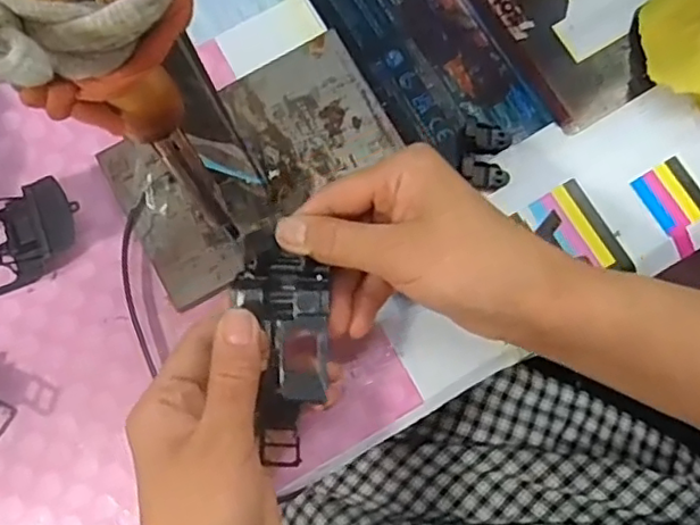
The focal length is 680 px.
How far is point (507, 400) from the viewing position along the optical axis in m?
0.46

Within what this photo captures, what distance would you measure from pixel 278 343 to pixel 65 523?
158 mm

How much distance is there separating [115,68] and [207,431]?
161 millimetres

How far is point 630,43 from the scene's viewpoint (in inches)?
15.03

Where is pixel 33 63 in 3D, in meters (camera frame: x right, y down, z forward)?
(-0.064, -0.040, 0.136)

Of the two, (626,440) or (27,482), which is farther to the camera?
(626,440)

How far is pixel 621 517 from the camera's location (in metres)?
0.43

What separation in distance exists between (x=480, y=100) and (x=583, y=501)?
26.0cm

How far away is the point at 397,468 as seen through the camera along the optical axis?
1.482 feet

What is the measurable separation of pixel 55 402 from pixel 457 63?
0.29 metres

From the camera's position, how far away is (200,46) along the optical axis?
0.39m

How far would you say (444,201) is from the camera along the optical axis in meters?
0.29

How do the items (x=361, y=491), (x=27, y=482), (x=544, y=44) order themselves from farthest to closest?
(x=361, y=491)
(x=544, y=44)
(x=27, y=482)

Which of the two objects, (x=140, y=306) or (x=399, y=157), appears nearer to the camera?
(x=399, y=157)

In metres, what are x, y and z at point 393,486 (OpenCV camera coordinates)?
(0.030, 0.151, 0.456)

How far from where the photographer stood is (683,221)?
36.6 centimetres

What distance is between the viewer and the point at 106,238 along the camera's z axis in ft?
1.22

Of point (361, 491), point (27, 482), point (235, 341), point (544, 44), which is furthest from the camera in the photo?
point (361, 491)

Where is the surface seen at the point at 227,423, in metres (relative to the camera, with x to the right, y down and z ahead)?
(-0.050, 0.066, 0.276)

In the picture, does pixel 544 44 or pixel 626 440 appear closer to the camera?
pixel 544 44

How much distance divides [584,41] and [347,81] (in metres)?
0.14

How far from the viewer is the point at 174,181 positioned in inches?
14.24

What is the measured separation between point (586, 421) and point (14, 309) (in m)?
0.37
